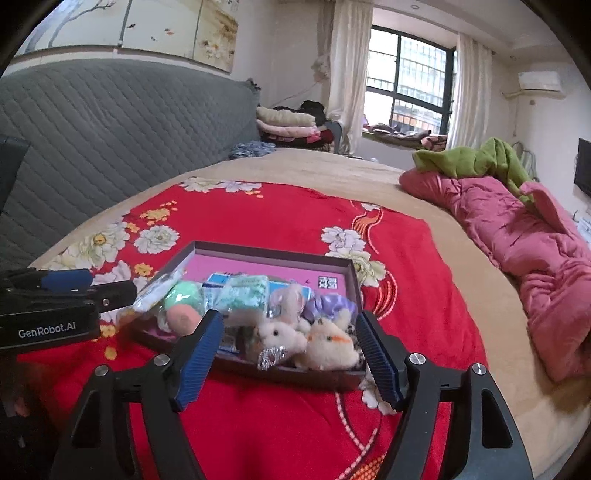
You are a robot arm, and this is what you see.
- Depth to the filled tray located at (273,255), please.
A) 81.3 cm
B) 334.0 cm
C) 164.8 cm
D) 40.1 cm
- D
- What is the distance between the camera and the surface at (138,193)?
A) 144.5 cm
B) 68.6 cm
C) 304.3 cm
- B
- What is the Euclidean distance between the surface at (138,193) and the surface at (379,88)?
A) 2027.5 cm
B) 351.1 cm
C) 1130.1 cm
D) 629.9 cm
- B
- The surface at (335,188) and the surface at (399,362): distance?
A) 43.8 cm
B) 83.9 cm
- B
